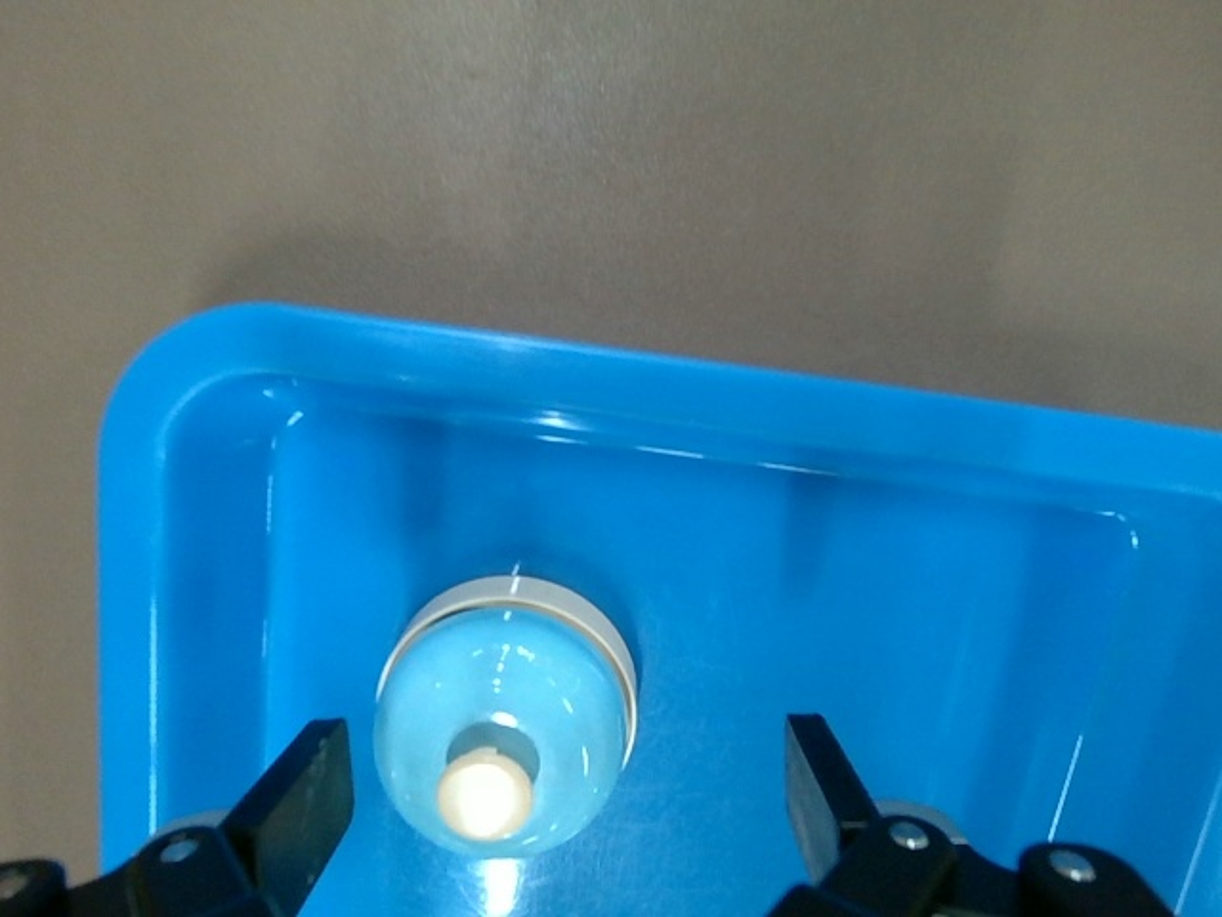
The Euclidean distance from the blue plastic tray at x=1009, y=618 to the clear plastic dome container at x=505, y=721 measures 13 cm.
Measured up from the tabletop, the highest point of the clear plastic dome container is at 5 cm.
